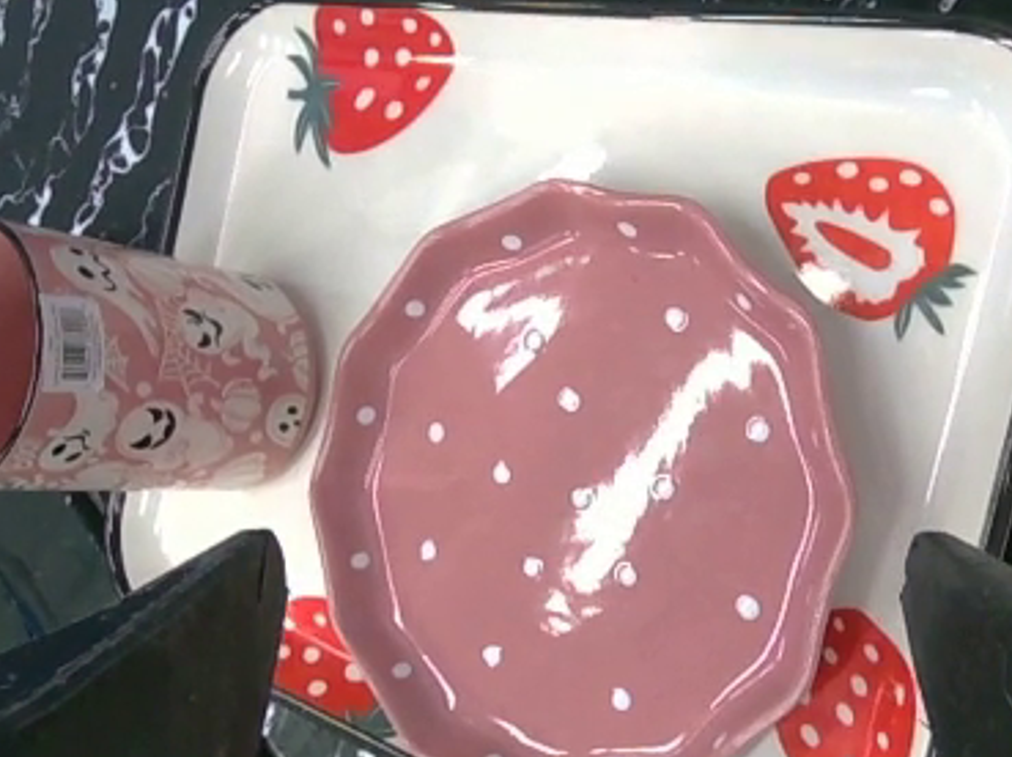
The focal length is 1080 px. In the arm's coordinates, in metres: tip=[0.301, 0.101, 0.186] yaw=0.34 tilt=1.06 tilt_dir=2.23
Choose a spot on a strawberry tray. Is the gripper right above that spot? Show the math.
Strawberry tray: at (900, 168)
Where the gripper would land: (904, 539)
Offset right in the picture ≈ 0.004 m
Offset up in the picture ≈ 0.106 m
Picture right, in the arm's axes = (cos(yaw), sin(yaw)) = (cos(0.34), sin(0.34)) = (0.943, 0.333)
Picture up, in the arm's axes = (-sin(yaw), cos(yaw)) = (-0.333, 0.943)
Move = offset right · picture right + offset up · picture up = 0.004 · (0.943, 0.333) + 0.106 · (-0.333, 0.943) = (-0.032, 0.101) m
Target = tip + move = (0.301, 0.101) + (-0.032, 0.101) = (0.269, 0.202) m
Distance to move = √((-0.032)² + 0.101²) = 0.106 m
Lined up (within 0.02 m)? 0.106 ≥ 0.02, so no
